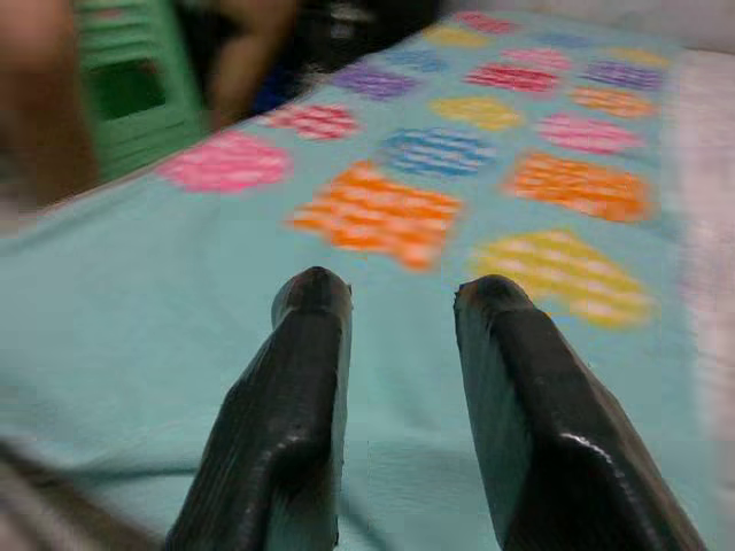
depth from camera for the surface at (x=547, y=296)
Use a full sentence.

The range from the camera to the surface at (x=547, y=296) is 33.6 centimeters.

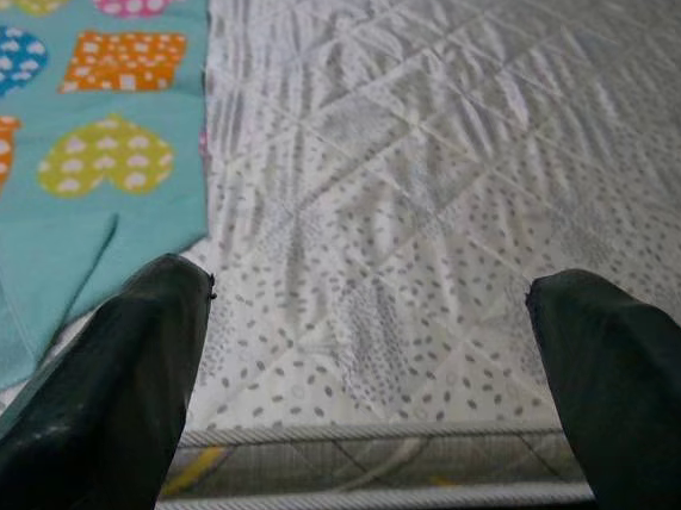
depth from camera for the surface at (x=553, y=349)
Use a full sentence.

The range from the camera to the surface at (x=553, y=349) is 9.4 centimeters.

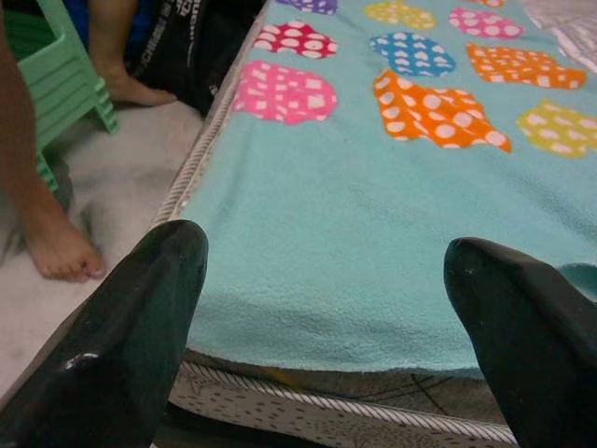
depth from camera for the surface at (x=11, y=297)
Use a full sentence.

The range from the camera to the surface at (x=11, y=297) is 67.8 centimeters.

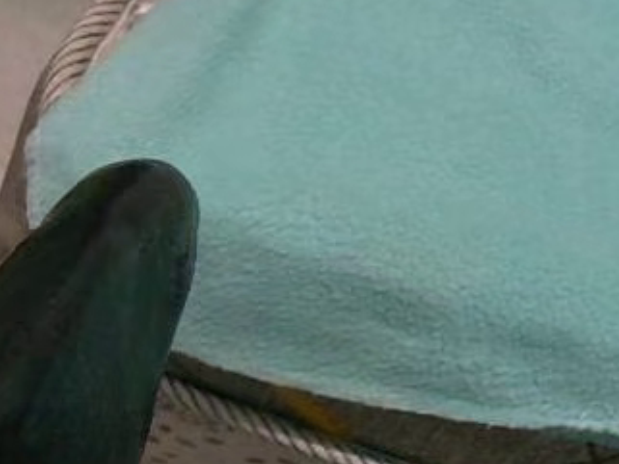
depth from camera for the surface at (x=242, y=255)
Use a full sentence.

The range from the camera to the surface at (x=242, y=255) is 22.0 centimeters.

